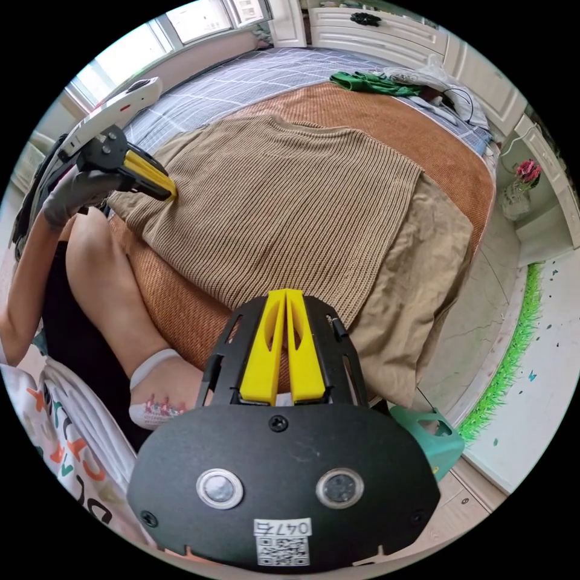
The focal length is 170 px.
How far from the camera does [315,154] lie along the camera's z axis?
206 mm

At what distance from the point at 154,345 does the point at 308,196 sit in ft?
0.830

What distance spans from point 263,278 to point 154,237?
0.640 ft

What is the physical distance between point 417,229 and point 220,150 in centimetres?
34.6

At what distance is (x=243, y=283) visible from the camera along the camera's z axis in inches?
6.84

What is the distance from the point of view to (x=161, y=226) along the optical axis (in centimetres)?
20.3

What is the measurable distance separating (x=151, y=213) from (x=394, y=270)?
0.372 meters

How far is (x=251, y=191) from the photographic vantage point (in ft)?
0.660

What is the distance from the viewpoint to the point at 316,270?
17.3cm

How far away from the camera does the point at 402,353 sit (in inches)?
5.52

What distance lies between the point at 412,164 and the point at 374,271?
20.5cm

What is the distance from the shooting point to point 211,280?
17.8 centimetres

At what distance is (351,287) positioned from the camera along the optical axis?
16.2 centimetres

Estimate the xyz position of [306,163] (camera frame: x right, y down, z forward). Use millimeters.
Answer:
(20, -187, 203)

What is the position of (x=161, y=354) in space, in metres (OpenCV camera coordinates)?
(-0.139, 0.065, 0.142)

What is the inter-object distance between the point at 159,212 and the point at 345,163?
1.005 ft

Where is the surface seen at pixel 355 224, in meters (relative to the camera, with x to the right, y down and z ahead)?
(0.073, -0.079, 0.179)

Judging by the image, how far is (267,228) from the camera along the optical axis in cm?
18.5
